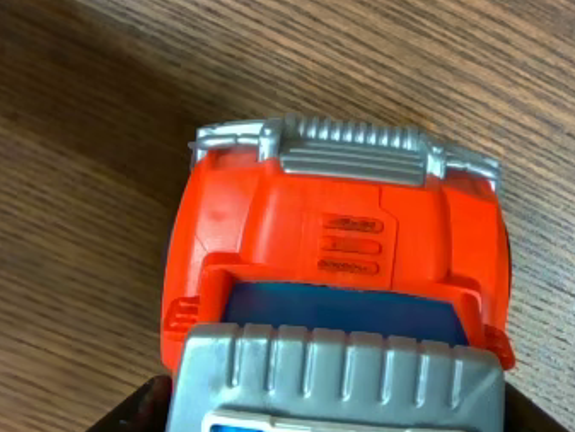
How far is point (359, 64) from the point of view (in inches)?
4.61

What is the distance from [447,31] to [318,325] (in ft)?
0.234

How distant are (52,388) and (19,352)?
1.2 cm

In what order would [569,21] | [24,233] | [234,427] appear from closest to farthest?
[234,427] < [569,21] < [24,233]

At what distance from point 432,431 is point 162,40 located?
9.3 centimetres

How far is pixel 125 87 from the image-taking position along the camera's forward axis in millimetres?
122

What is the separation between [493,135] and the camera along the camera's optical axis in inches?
4.68

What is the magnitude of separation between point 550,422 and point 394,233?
33mm

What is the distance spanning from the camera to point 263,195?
3.36 inches

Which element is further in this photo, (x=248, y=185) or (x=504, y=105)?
(x=504, y=105)

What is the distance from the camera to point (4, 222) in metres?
0.132

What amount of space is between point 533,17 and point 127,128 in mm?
91

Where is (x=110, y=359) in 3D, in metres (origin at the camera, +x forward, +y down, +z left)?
(0.140, 0.035, 0.042)

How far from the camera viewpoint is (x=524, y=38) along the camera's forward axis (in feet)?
0.371

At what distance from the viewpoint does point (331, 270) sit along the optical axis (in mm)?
83

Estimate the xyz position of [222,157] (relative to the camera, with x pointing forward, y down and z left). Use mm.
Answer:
(91, -9, 10)

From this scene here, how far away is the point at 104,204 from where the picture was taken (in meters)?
0.129

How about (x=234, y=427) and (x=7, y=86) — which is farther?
(x=7, y=86)

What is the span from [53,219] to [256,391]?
7.9 cm

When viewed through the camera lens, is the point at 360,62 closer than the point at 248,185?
No

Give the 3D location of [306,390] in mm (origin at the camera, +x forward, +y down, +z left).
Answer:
(72, 22, -3)

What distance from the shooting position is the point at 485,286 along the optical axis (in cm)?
8.3

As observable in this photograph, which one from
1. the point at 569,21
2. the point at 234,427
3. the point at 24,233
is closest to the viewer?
the point at 234,427
